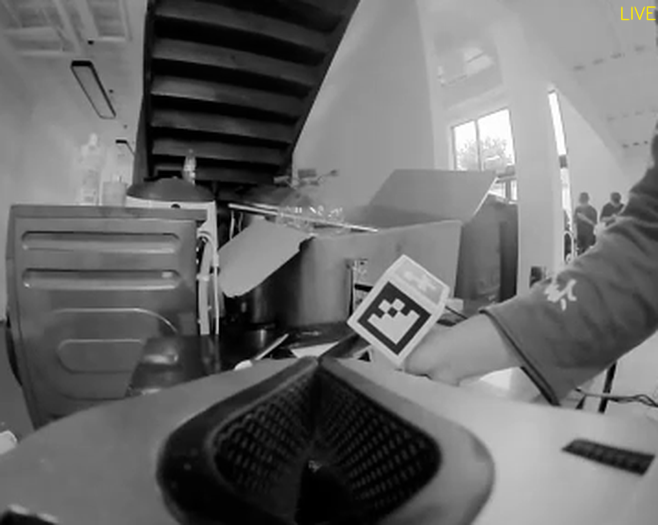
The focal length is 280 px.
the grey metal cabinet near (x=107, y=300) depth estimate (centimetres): 58
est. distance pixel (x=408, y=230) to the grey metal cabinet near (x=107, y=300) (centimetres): 85
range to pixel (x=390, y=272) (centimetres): 26
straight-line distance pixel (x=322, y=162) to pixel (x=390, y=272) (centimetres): 206
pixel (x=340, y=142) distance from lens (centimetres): 189
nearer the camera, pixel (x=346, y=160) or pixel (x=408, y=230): pixel (x=408, y=230)
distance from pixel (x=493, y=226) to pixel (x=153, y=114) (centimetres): 252
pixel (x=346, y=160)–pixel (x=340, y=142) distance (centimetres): 17
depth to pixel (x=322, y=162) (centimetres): 215
